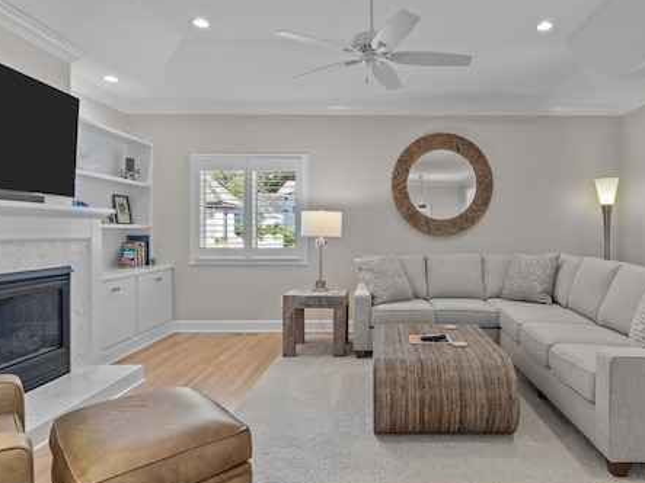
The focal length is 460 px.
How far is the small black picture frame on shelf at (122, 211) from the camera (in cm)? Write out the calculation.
Endpoints: (121, 194), (123, 224)
Physical size: about 32.6 cm
Size in the image = sqrt((123 - 121)^2 + (224 - 194)^2) = 30 px
Distance = focal length * physical size / size in the image = 460 * 32.6 / 30 = 499.9 cm
